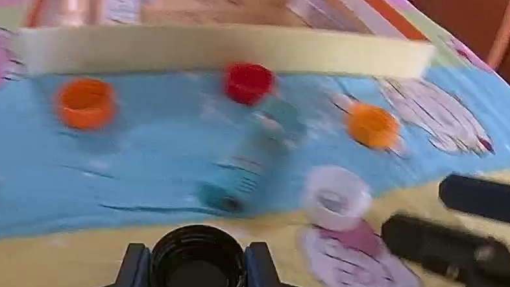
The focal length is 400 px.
Looking at the red cap near (248, 83) and the black cap near (197, 273), what sits nearer the lens is the black cap.
Width-wise, the red cap near (248, 83) comes in at three centimetres.
Taking depth into account, the orange cap near (82, 100) and the black cap near (197, 273) are twelve centimetres apart.
